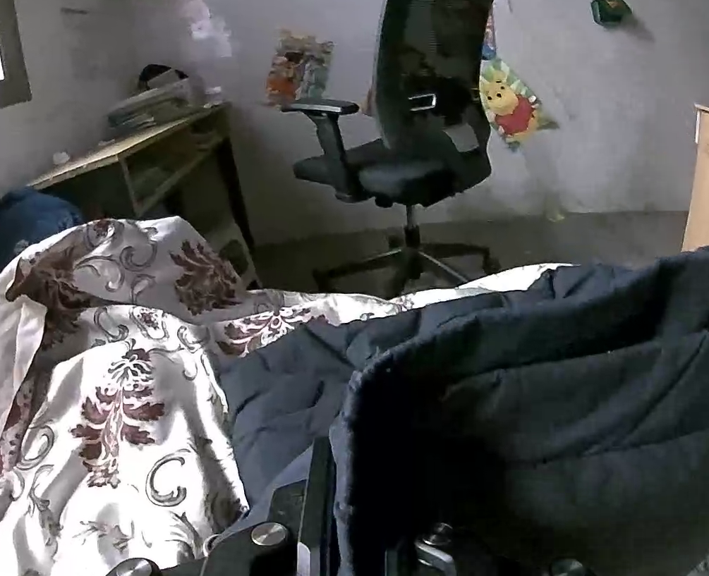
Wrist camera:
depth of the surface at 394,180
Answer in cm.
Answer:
The surface at 394,180 lies at roughly 107.1 centimeters from the camera.
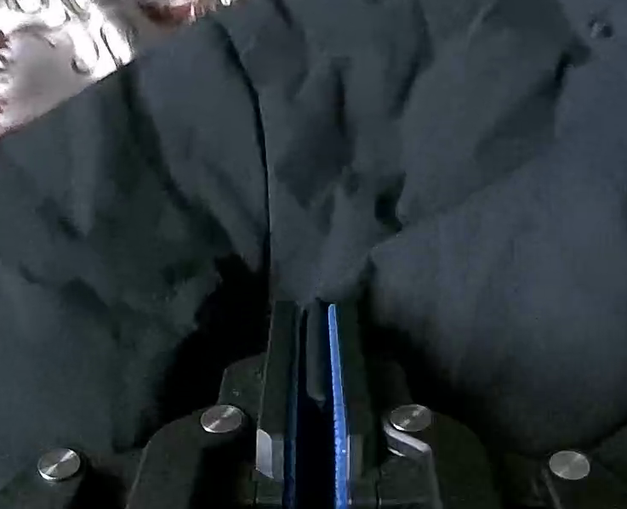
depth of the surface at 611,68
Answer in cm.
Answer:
The surface at 611,68 lies at roughly 21.6 centimeters from the camera.
